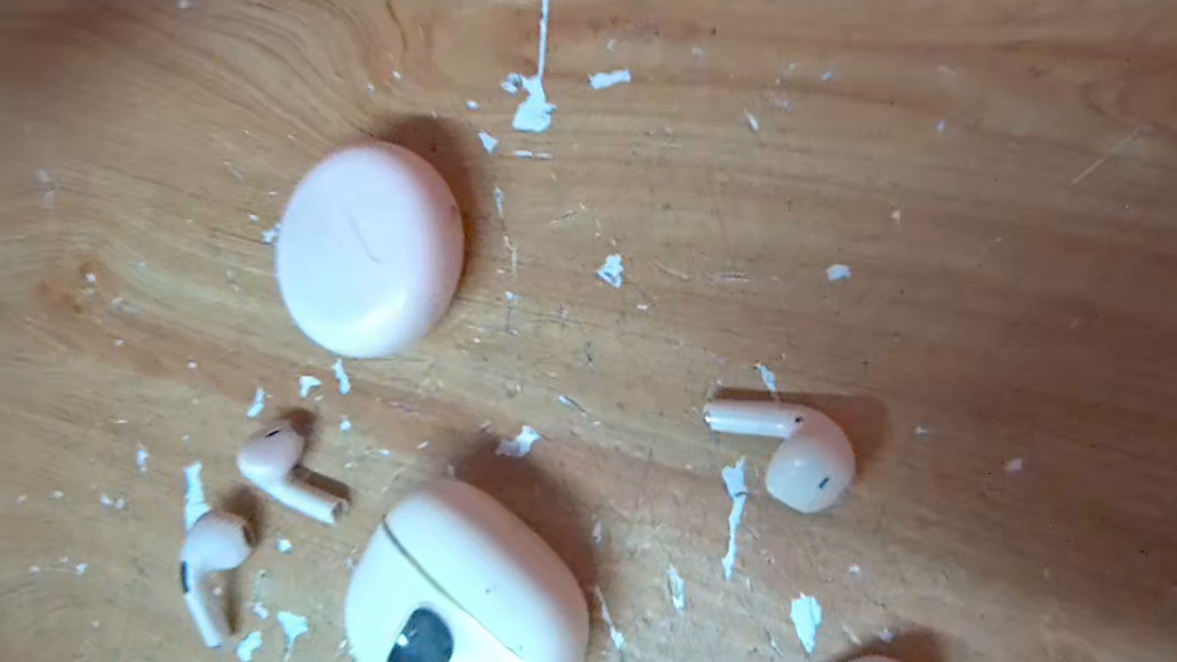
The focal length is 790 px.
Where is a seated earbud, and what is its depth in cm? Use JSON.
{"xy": [269, 453], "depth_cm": 20.3}
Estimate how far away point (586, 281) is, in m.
0.188
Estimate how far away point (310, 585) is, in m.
0.207
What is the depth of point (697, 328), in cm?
17.7
